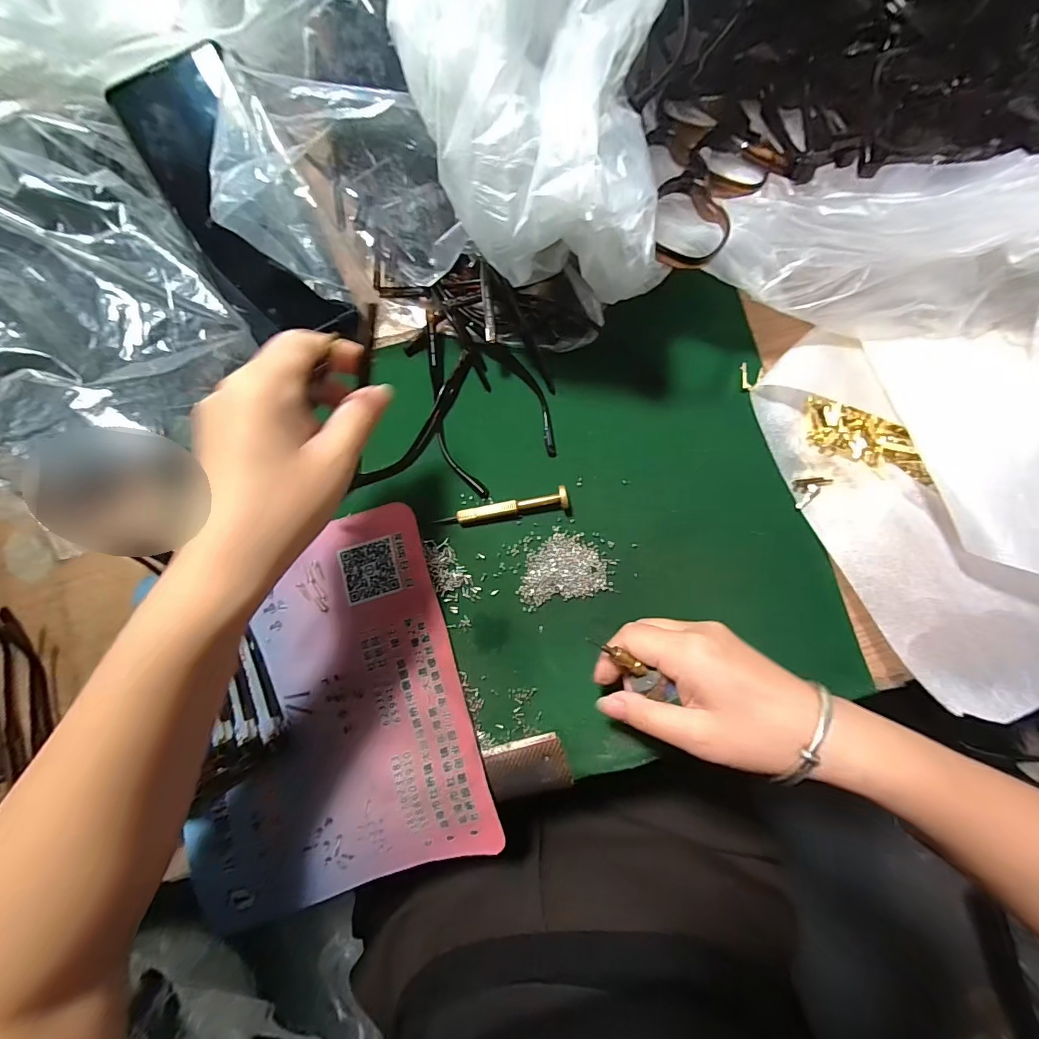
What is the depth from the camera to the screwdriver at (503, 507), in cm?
29.8
